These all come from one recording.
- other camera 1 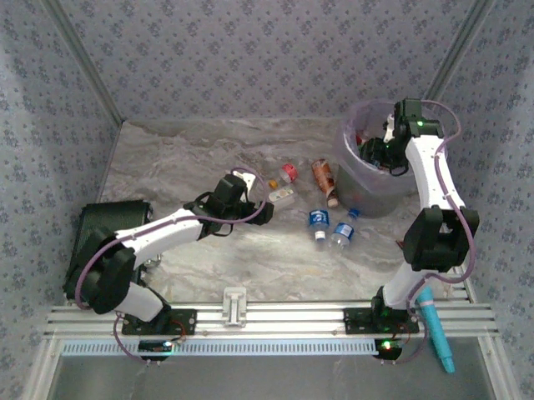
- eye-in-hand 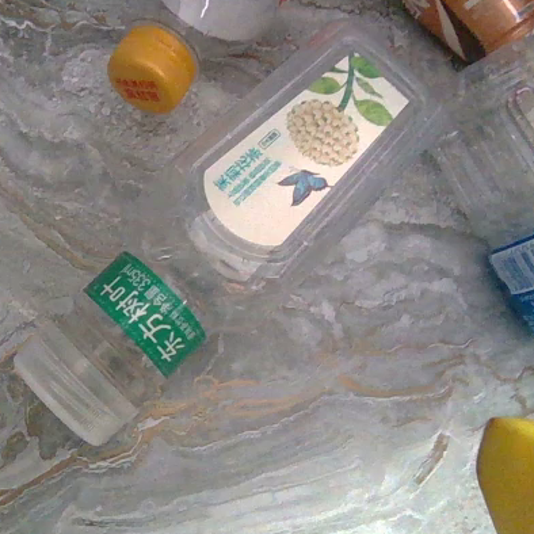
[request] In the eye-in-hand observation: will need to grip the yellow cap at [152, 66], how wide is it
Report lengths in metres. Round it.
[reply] 0.03 m.
